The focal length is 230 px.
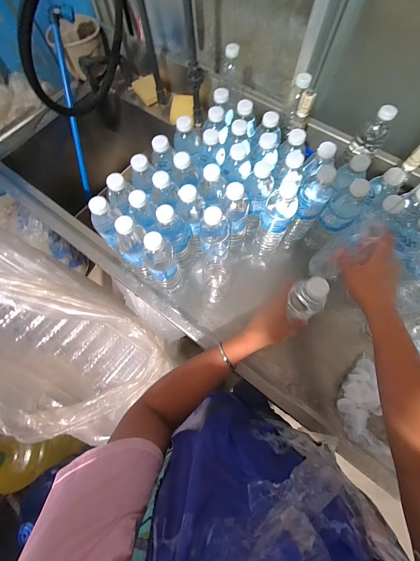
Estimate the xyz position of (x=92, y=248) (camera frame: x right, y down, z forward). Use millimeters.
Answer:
(-307, -82, 605)

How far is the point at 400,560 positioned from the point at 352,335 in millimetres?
386

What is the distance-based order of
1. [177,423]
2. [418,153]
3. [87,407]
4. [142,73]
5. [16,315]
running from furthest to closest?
[142,73], [16,315], [87,407], [418,153], [177,423]

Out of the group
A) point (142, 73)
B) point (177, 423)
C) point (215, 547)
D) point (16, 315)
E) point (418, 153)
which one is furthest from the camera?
point (142, 73)

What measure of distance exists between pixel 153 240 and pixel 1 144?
2.589ft

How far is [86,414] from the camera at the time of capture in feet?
1.716

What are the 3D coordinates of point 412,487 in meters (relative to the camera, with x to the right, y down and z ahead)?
(0.244, 0.248, 0.280)

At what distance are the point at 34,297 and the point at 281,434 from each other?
0.520m

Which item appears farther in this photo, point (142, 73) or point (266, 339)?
point (142, 73)

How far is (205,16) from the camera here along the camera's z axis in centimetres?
68.6

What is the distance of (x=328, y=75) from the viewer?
1.884 ft

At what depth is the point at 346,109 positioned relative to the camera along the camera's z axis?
64.6 centimetres

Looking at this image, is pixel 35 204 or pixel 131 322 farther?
pixel 35 204

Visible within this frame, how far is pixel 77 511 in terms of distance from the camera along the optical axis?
0.196m

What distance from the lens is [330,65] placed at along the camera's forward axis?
1.831ft

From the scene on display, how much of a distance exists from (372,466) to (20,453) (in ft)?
3.751

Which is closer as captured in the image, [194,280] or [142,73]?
[194,280]

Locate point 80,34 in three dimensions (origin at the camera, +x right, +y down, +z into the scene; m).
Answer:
(-0.454, -0.863, 0.815)

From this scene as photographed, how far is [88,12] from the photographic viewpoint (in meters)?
0.791

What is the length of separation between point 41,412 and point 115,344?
309mm

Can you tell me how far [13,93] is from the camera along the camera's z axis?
0.796 meters

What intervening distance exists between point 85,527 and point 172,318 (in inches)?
14.89

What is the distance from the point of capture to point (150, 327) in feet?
1.891
